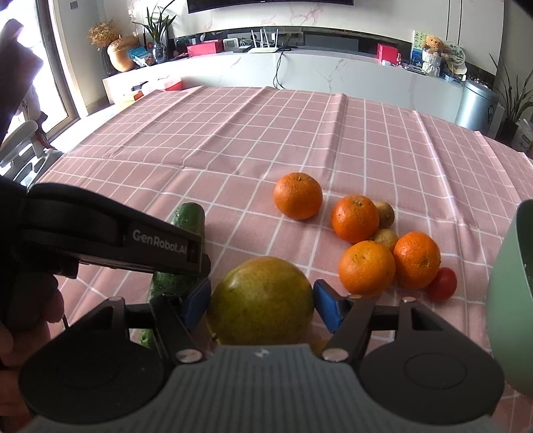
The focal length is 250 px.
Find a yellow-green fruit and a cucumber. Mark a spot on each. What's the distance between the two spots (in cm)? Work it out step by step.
Yellow-green fruit: pixel (262, 304), depth ≈ 10.7 cm
Cucumber: pixel (189, 217), depth ≈ 20.7 cm
Gap in the image plane ≈ 7.5 cm
Depth gap = 20.7 - 10.7 = 10.0 cm
Straight-line distance = sqrt(gap in the image plane^2 + depth gap^2) = sqrt(7.5^2 + 10.0^2) = 12.5 cm
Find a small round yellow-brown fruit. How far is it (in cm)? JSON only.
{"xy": [383, 236], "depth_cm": 19.4}
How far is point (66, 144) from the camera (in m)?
1.575
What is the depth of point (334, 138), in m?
0.343
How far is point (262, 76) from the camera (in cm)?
152.9
